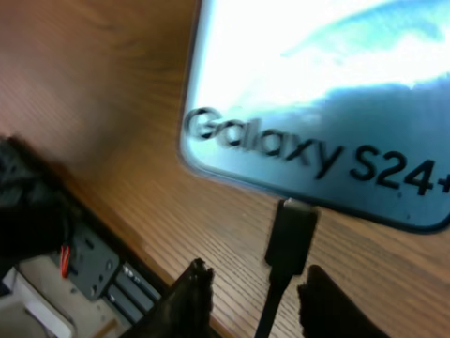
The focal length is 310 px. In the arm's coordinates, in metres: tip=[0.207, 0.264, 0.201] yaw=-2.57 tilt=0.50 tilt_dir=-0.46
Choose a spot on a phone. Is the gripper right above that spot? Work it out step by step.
Phone: at (345, 90)
Spot straight below the gripper: (322, 203)
Error right in the picture ≈ 0.025 m
Error up in the picture ≈ 0.053 m
Picture right, in the arm's axes = (cos(yaw), sin(yaw)) = (cos(-2.57), sin(-2.57)) = (-0.841, -0.541)
Picture up, in the arm's axes = (-sin(yaw), cos(yaw)) = (0.541, -0.841)
Move = error right × picture right + error up × picture up = 0.025 × (-0.841, -0.541) + 0.053 × (0.541, -0.841) = (0.008, -0.058) m
New position = tip + move = (0.207, 0.264) + (0.008, -0.058) = (0.215, 0.206) m
Length of the move = √(0.008² + (-0.058)²) = 0.059 m
Lined up (within 0.02 m)? 0.059 ≥ 0.02, so no
